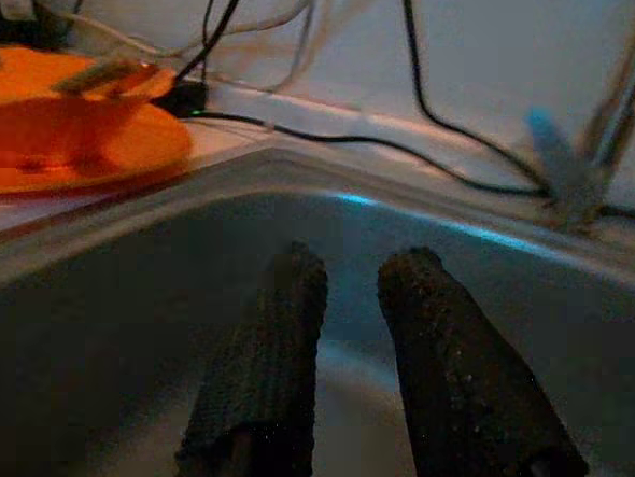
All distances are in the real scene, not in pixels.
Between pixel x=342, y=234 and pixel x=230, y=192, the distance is 94 millimeters.
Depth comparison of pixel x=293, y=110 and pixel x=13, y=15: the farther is pixel x=13, y=15.
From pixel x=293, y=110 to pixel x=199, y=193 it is 180 millimeters.
